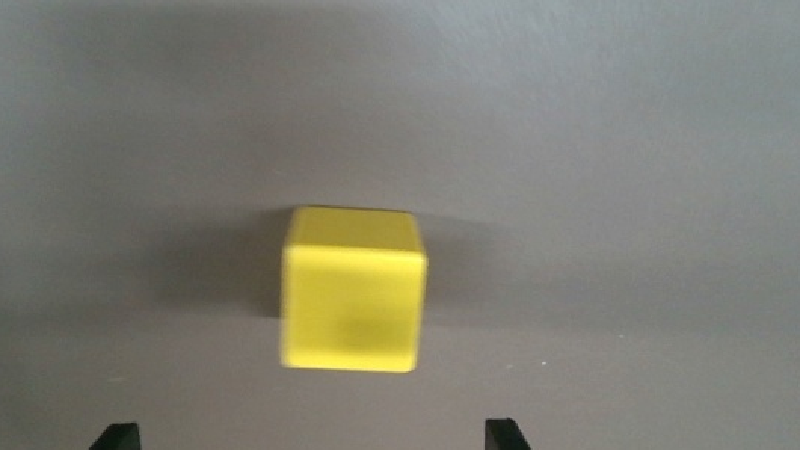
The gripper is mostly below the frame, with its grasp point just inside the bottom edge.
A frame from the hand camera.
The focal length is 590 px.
1. What is the distance that the fingertips are from the small yellow block seen at (353, 263) (cm)? Digits only.
6.3
